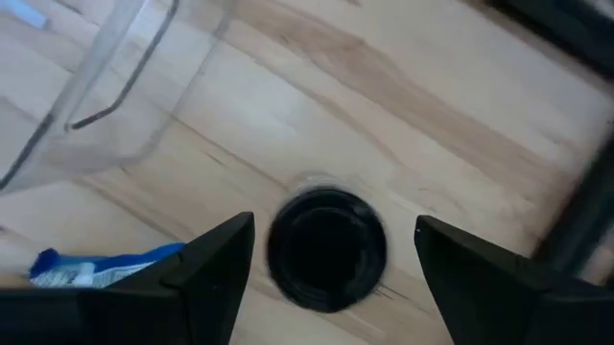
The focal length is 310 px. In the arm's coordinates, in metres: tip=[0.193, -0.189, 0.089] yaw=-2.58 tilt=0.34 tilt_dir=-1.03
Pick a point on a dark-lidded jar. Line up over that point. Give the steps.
Dark-lidded jar: pixel (326, 250)
Where the gripper would land: (336, 226)
Gap right in the picture ≈ -0.003 m
Gap up in the picture ≈ -0.007 m
Picture right, in the arm's axes = (cos(yaw), sin(yaw)) = (cos(-2.58), sin(-2.58)) = (-0.846, -0.533)
Picture up, in the arm's axes = (-sin(yaw), cos(yaw)) = (0.533, -0.846)
Move = gap right * picture right + gap up * picture up = -0.003 * (-0.846, -0.533) + (-0.007) * (0.533, -0.846) = (-0.001, 0.008) m
Target = tip + move = (0.193, -0.189) + (-0.001, 0.008) = (0.192, -0.181) m
Length of the move = sqrt((-0.001)^2 + 0.008^2) = 0.008 m
Lined up to begin with (within 0.02 m)? 0.008 < 0.02, so yes
